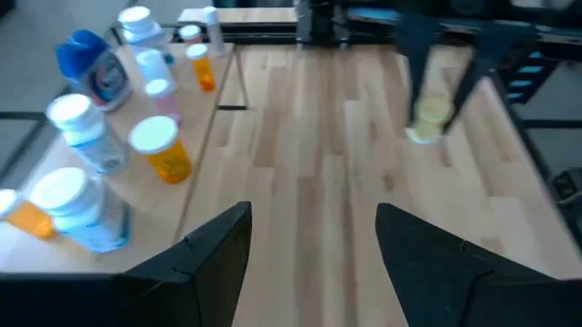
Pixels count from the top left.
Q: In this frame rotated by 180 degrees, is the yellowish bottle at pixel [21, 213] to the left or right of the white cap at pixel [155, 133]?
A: right
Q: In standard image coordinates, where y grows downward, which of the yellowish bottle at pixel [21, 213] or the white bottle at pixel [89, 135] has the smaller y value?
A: the white bottle
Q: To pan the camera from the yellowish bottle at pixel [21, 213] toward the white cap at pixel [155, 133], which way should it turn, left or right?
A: right
